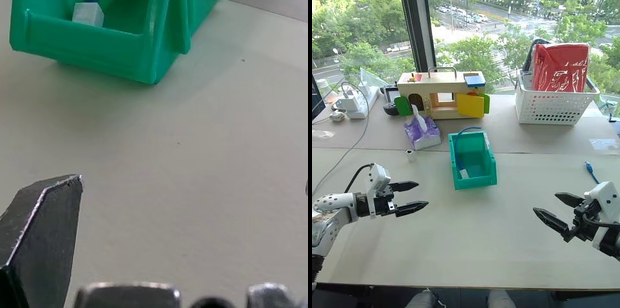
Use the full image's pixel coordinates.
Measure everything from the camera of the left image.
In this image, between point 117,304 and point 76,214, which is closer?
point 117,304

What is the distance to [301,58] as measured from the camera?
0.27m

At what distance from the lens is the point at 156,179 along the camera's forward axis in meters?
0.22

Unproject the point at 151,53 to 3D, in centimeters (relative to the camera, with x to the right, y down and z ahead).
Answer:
(-0.1, -6.4, 24.1)

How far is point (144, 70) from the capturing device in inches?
9.65

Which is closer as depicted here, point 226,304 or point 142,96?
point 226,304

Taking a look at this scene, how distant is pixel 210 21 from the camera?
1.052 ft

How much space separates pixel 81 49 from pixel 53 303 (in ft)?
0.73

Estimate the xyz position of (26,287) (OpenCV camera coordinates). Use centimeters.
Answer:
(-2.2, 2.3, 6.2)

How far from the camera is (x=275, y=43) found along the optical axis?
0.954 ft

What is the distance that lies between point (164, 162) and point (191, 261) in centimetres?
6.9

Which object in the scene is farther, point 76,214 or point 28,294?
point 76,214

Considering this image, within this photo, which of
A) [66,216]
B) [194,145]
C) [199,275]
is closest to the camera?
[66,216]

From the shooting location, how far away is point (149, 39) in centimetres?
23.9

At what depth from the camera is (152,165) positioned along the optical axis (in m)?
0.23

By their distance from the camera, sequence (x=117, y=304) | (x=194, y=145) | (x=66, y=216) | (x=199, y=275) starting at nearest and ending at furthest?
(x=117, y=304) < (x=66, y=216) < (x=199, y=275) < (x=194, y=145)

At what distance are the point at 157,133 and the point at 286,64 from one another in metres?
0.11

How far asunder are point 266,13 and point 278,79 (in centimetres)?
9.0

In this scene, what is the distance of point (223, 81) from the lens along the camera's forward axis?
269mm

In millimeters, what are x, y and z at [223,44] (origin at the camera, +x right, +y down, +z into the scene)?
(56, -89, 299)

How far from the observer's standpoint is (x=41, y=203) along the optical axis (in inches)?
2.84

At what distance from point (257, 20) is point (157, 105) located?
0.421ft
